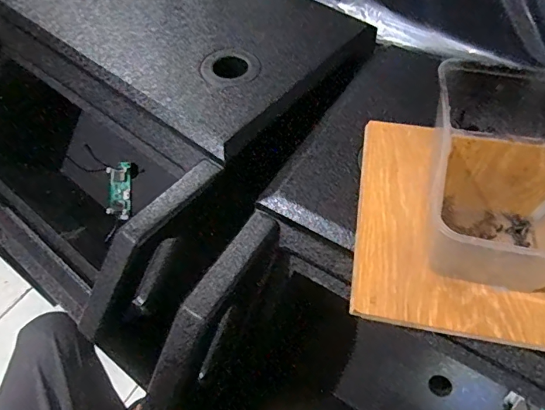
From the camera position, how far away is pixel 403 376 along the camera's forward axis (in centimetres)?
50.1

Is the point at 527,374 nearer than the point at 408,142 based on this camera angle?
Yes

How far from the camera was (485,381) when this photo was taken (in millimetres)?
465

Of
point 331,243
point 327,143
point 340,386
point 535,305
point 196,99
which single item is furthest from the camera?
point 340,386

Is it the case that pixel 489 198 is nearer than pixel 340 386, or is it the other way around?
pixel 489 198

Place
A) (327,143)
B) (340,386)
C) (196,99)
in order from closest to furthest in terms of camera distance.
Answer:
1. (327,143)
2. (196,99)
3. (340,386)

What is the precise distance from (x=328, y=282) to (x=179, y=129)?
21.4 cm

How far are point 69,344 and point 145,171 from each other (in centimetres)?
26.0

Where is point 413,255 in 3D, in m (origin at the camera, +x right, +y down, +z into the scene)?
(0.111, 0.039, 0.344)

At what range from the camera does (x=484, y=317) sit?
1.029 feet

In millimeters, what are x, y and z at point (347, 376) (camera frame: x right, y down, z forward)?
(89, 203, 518)

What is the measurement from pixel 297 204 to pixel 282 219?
0.76 inches

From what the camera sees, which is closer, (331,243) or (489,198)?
(489,198)

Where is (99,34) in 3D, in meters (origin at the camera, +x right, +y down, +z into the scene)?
(-0.211, -0.208, 0.532)

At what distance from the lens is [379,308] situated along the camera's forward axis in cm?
32.0

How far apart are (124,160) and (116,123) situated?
178mm

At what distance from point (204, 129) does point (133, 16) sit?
221mm

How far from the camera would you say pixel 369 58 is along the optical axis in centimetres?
51.2

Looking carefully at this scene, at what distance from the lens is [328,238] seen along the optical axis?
379 millimetres

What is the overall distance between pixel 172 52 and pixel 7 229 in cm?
33.4

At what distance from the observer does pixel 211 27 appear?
0.54 m

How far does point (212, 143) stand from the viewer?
1.418 feet

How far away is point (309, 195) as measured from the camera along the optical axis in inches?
15.53
